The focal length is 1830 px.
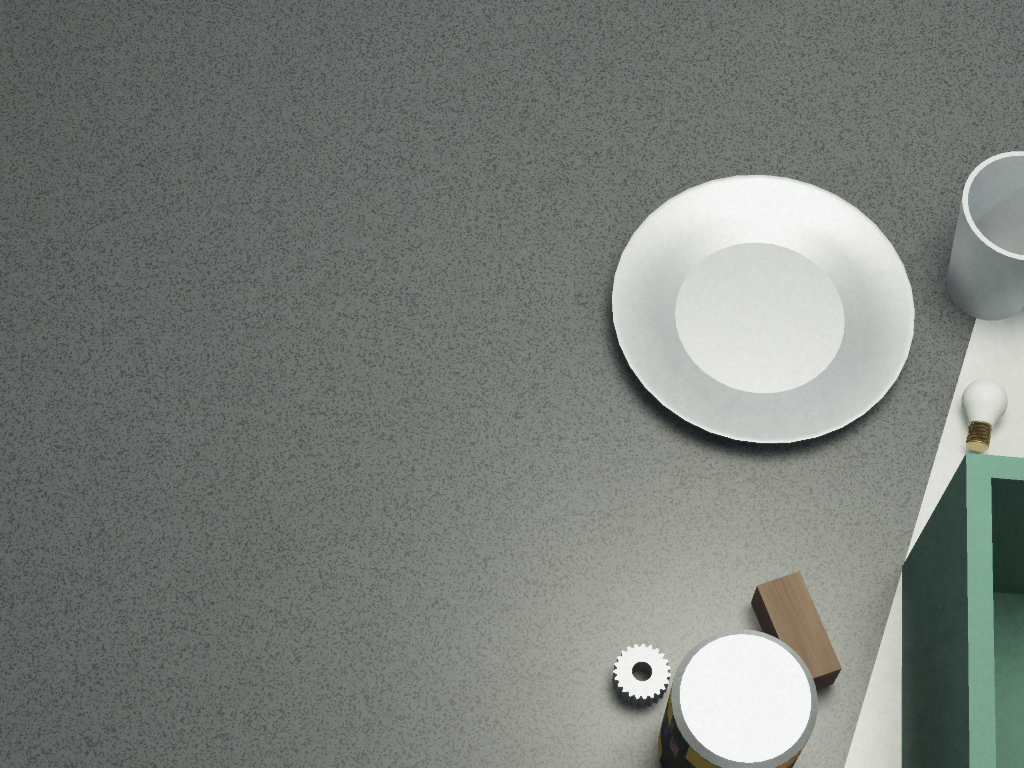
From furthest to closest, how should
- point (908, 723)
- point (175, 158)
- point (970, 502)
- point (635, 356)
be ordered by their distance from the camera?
point (175, 158) → point (635, 356) → point (908, 723) → point (970, 502)

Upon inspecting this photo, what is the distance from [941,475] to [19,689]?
21.66 inches

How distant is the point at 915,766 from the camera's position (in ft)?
3.205

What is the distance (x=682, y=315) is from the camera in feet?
3.720

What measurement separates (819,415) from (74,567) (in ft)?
1.469

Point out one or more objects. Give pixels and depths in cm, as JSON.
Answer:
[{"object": "can", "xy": [738, 705], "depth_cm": 92.2}, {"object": "plate", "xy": [763, 308], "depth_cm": 113.5}]

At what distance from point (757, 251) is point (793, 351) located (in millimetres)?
72

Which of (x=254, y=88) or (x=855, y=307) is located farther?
(x=254, y=88)

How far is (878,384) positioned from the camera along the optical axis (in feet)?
3.600

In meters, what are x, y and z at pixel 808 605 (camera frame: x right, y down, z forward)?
(0.166, 0.124, 1.026)

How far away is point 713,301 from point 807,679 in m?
0.291

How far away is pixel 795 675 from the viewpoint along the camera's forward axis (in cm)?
92.8

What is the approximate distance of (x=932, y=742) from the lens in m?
0.937

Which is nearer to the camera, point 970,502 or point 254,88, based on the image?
point 970,502

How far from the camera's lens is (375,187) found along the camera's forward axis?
117.8 cm

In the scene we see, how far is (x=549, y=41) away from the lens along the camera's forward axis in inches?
48.25

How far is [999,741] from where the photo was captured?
1.020 meters

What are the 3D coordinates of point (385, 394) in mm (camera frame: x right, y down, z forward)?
(-77, 6, 1117)
